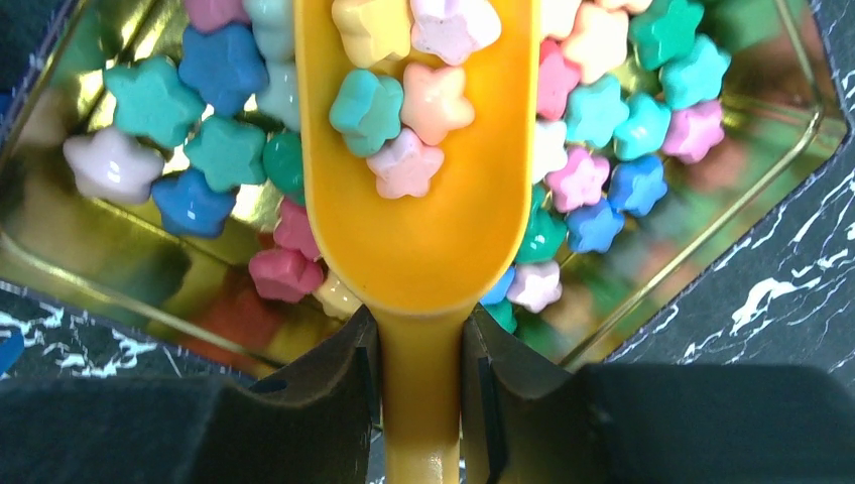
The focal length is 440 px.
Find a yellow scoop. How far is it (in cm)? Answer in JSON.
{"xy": [423, 222], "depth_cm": 13.3}
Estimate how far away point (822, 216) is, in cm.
22.7
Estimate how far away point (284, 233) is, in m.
0.140
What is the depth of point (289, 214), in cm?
13.7
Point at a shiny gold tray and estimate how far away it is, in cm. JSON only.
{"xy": [797, 151], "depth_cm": 13.9}
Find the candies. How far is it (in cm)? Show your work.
Position in the image: (605, 131)
Endpoints: (597, 82), (597, 148)
Apparent span = 148 - 82 = 66 px
Real span: about 2.2 cm
Distance from the camera = focal length * real span / apparent span = 440 * 2.2 / 66 = 14.7 cm
